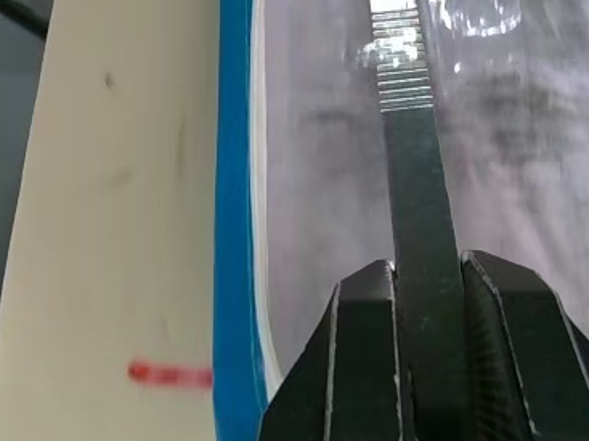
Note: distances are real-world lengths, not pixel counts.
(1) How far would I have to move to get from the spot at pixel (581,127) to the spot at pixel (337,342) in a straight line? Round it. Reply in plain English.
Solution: Around 8 centimeters, point to point.
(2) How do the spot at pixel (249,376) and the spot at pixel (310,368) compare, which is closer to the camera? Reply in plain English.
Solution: The closer one is the spot at pixel (310,368).
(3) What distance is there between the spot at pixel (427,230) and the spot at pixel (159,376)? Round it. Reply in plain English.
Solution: About 6 centimeters, straight-line.
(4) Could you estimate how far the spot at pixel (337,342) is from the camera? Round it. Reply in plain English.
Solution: Looks like 7 centimeters.
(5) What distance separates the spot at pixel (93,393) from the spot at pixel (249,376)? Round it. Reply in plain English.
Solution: Approximately 3 centimeters.
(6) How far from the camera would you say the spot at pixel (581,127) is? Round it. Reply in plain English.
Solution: I'd estimate 12 centimeters.
